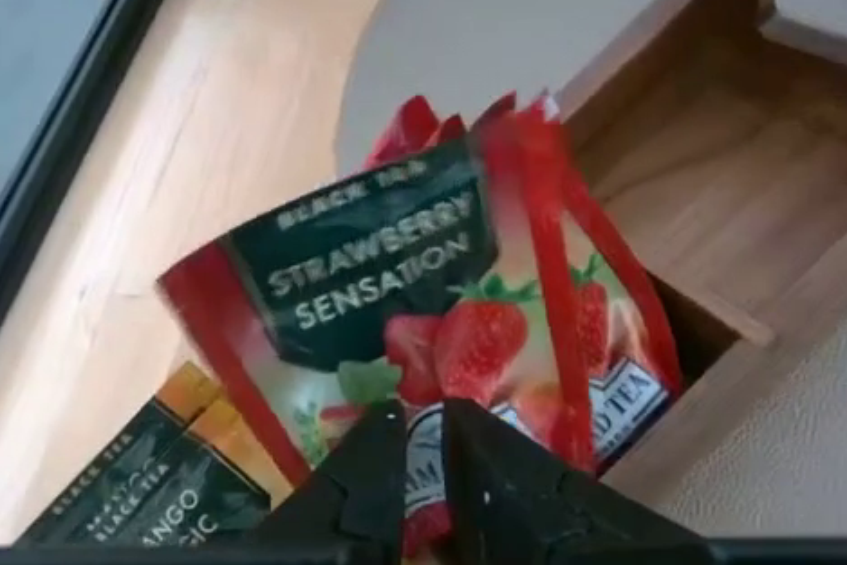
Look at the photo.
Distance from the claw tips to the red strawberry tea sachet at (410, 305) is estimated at 2.1 centimetres.
